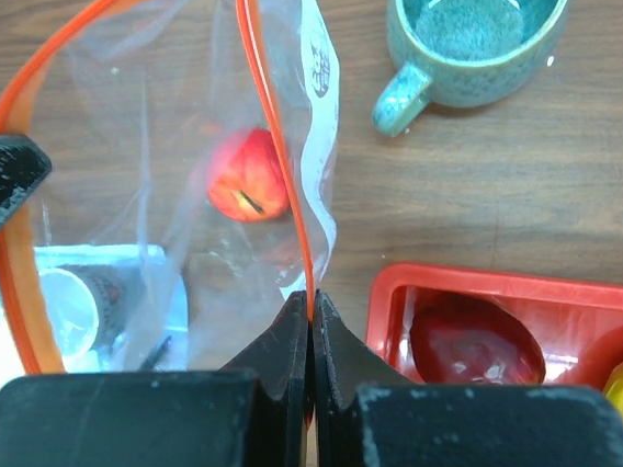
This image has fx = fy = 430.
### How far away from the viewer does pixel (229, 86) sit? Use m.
0.365m

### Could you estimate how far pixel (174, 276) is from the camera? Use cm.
38.2cm

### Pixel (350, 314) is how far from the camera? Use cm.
34.8cm

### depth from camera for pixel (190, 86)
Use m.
0.374m

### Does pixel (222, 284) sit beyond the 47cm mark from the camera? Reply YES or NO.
NO

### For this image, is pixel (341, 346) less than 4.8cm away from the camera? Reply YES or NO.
NO

